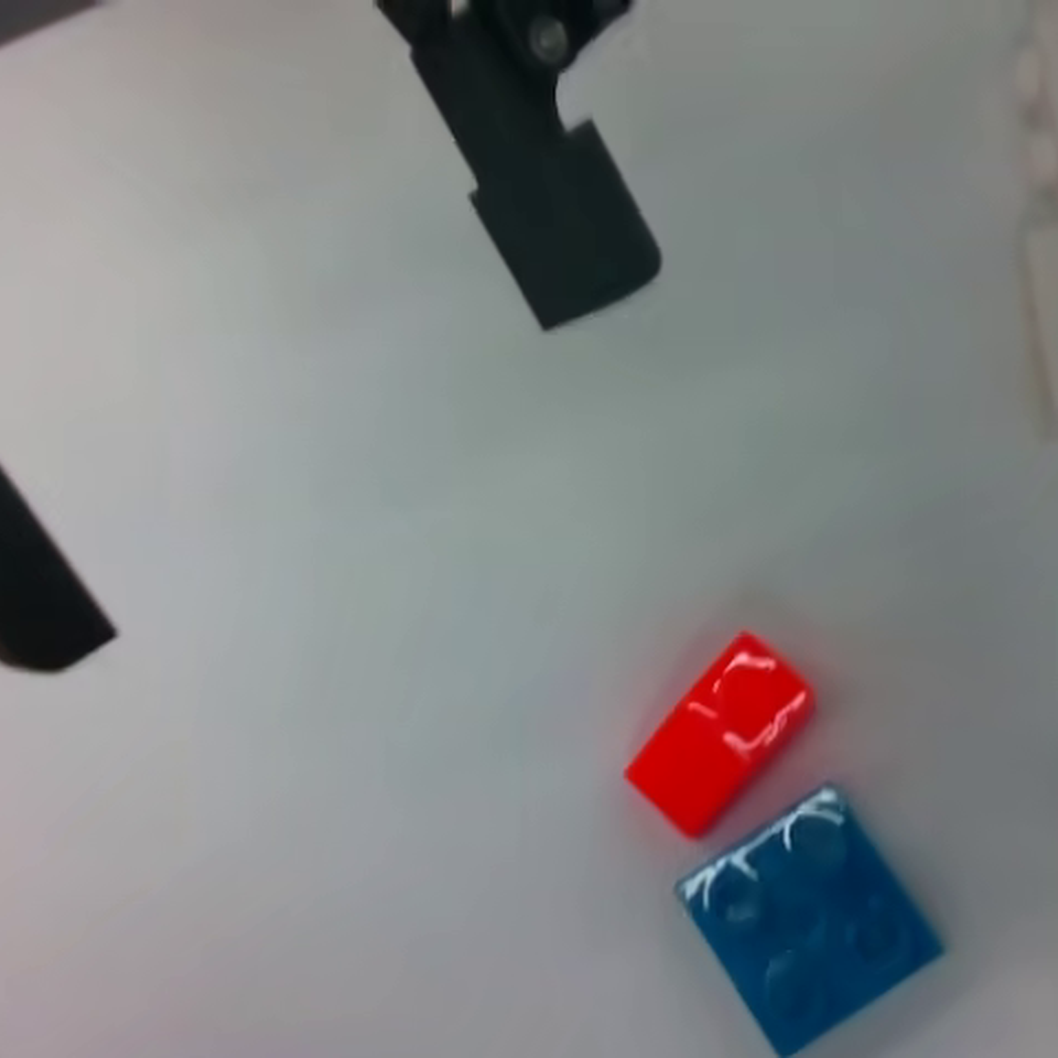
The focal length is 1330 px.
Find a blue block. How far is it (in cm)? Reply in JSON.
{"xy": [812, 924], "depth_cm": 21.0}
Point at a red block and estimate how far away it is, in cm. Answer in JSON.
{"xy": [721, 730], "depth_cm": 21.3}
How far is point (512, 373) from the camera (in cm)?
24.5
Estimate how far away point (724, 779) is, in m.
0.213
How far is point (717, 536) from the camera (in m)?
0.234
